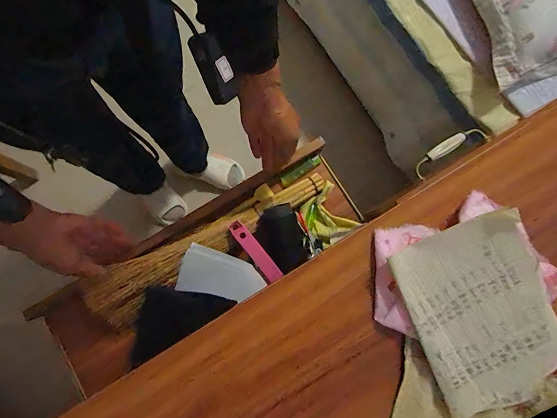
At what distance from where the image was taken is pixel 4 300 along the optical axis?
1.174 m

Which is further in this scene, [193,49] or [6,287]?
[6,287]

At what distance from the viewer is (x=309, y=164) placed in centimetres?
57.2

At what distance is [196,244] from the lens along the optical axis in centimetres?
49.2

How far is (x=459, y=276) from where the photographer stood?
376 mm

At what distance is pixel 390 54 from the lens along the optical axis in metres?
0.798

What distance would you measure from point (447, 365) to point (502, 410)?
0.077 m

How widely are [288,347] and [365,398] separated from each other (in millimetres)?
102

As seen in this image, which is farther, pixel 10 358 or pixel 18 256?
pixel 18 256

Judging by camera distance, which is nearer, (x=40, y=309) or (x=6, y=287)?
(x=40, y=309)

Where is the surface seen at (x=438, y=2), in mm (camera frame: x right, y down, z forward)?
(335, -436, 691)

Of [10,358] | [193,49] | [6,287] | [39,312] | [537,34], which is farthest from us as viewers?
[6,287]

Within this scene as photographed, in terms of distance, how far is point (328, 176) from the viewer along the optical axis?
1.894 ft

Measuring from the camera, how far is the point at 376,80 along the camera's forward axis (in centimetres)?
88.8

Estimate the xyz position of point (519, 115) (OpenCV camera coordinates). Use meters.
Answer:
(0.468, -0.183, 0.656)

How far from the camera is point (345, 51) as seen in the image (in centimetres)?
93.8

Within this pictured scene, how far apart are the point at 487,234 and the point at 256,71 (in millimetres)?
313

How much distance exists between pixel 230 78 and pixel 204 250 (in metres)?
0.258

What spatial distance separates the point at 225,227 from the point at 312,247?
0.455ft

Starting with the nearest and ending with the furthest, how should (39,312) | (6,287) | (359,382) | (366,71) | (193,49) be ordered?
(193,49) < (359,382) < (39,312) < (366,71) < (6,287)

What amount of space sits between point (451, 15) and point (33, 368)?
5.102ft

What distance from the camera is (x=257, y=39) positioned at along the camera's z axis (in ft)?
1.150

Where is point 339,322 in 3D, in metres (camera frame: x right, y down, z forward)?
(0.075, 0.141, 0.421)
